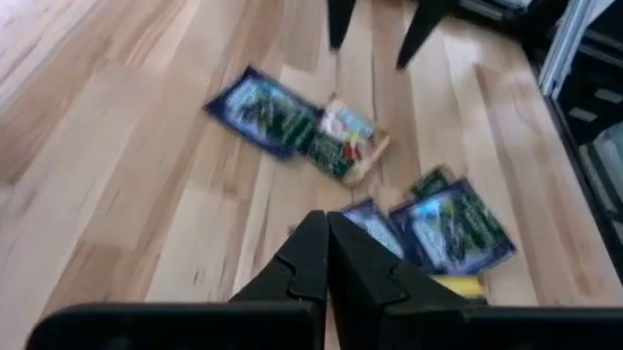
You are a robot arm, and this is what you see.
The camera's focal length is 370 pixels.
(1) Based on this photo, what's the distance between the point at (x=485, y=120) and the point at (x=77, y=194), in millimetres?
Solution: about 365 mm
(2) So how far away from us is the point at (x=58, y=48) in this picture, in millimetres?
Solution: about 258 mm
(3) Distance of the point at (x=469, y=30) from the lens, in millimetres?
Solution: about 481 mm
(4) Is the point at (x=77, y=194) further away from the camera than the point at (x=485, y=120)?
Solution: no
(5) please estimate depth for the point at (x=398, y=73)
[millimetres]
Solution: about 378 mm
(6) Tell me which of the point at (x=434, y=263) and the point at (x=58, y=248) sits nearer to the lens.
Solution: the point at (x=58, y=248)
